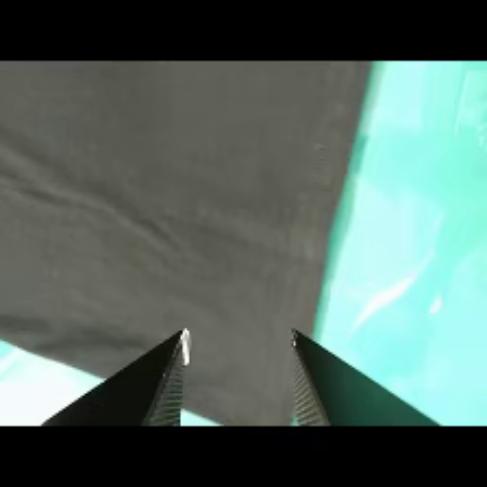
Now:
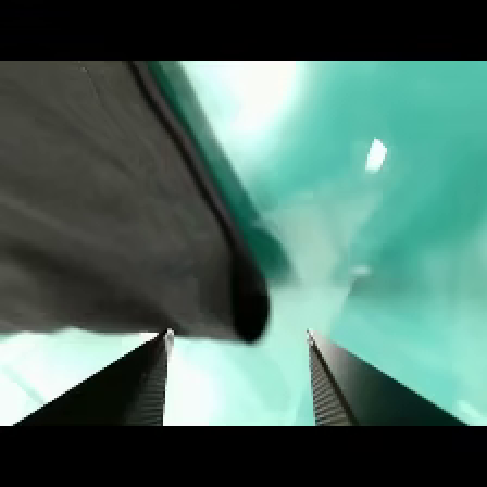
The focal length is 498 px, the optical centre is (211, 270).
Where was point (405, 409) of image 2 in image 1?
on the gripper
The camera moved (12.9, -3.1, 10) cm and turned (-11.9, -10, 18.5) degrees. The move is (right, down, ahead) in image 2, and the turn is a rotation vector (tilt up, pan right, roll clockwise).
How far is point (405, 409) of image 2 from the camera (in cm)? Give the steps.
Same point in image 1: it moves with the camera, so can't triangulate
Depth by eye ≈ 10.9 cm
